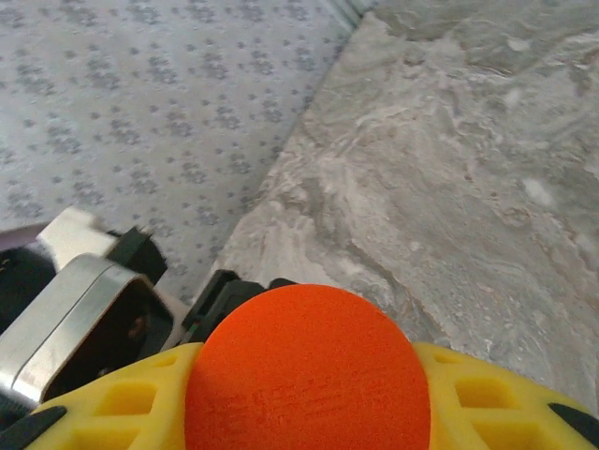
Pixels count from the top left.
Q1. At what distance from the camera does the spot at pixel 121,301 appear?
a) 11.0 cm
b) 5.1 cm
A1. a

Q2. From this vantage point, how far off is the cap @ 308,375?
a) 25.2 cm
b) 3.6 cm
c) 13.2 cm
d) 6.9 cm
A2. d

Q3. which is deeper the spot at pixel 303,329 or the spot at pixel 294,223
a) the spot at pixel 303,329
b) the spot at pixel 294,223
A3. b

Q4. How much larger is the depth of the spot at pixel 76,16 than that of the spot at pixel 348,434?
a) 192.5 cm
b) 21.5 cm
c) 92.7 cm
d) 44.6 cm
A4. d

